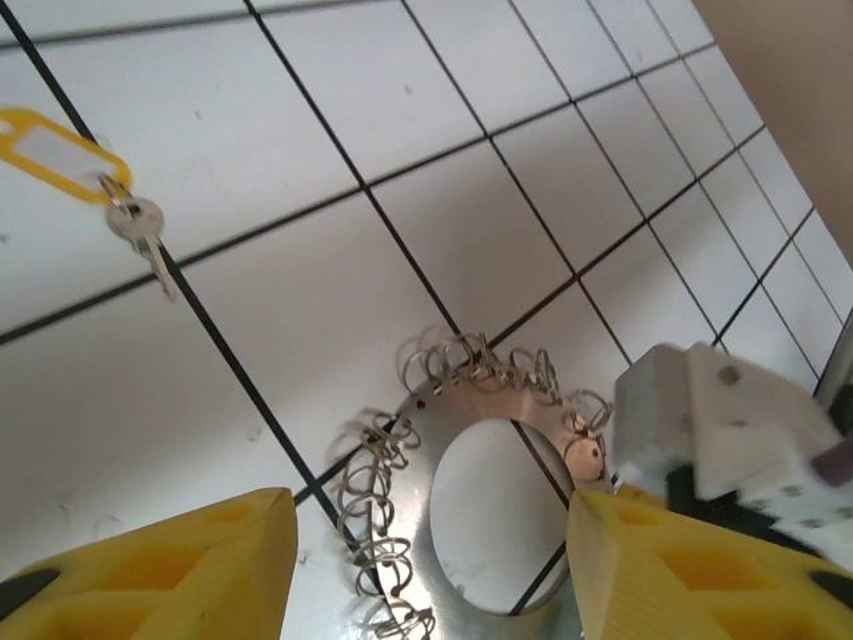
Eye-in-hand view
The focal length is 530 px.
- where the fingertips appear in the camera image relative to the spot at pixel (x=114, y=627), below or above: Above
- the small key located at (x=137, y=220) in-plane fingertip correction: Left by 0.110 m; up by 0.019 m
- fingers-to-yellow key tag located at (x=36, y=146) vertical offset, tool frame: Up by 0.046 m
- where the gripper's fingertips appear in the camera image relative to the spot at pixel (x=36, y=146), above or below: Below
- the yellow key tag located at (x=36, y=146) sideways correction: Left by 0.142 m
